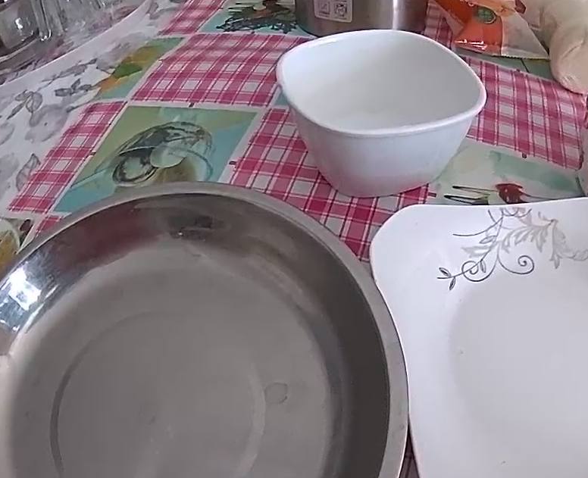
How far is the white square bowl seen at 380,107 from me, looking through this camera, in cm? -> 32 cm
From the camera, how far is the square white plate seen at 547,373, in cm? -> 19 cm
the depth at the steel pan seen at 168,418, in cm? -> 20 cm
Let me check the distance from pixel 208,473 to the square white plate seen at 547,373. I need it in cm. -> 17 cm
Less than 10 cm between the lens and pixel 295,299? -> no
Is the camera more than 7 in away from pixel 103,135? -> yes
